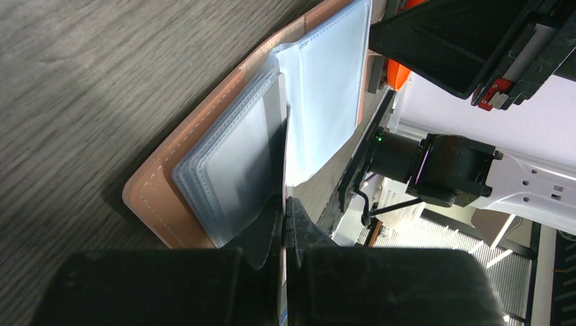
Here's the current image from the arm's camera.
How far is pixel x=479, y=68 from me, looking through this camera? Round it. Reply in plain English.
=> The distance between the lens and pixel x=479, y=68 is 7 inches.
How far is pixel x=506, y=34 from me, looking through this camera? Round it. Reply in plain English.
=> The distance between the lens and pixel x=506, y=34 is 6 inches.
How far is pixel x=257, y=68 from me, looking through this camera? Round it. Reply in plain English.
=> The distance between the lens and pixel x=257, y=68 is 5 inches.
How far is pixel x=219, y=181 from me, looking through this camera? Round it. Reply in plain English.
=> The distance between the lens and pixel x=219, y=181 is 4 inches.
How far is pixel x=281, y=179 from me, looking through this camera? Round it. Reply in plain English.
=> The distance between the lens and pixel x=281, y=179 is 6 inches.
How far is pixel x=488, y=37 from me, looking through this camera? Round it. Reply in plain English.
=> The distance between the lens and pixel x=488, y=37 is 6 inches.
